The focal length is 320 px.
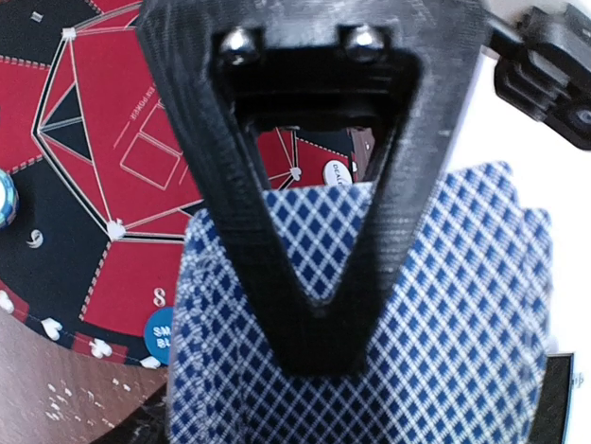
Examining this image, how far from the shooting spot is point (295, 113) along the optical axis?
74 mm

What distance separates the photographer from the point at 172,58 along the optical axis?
0.050 metres

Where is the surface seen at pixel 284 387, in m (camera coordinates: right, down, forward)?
(-0.003, 0.039, 0.069)

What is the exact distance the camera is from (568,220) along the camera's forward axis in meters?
0.385

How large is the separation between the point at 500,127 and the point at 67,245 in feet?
2.051

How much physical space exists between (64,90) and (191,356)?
0.271 metres

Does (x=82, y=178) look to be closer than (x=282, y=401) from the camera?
No

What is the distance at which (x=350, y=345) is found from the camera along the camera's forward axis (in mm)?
64

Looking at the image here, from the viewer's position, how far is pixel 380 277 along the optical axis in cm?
6.1

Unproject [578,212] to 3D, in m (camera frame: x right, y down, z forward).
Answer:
(0.450, -0.014, 0.372)

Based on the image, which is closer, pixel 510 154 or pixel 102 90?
pixel 102 90

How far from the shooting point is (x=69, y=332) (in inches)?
7.37

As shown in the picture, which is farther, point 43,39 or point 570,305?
point 570,305

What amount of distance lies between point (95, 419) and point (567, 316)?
633 mm

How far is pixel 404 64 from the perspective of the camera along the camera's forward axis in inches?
2.02

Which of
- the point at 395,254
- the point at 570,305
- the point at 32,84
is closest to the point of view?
the point at 395,254

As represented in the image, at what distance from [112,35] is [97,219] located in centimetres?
18.9

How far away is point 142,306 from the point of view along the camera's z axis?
8.98 inches

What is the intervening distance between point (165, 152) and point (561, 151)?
56.6cm

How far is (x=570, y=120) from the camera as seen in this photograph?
7.7 centimetres

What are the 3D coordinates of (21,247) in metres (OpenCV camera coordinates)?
(-0.202, 0.019, 0.176)

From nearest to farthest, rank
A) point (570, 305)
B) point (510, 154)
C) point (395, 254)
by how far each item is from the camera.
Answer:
point (395, 254) < point (570, 305) < point (510, 154)

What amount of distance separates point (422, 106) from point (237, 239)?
42 mm
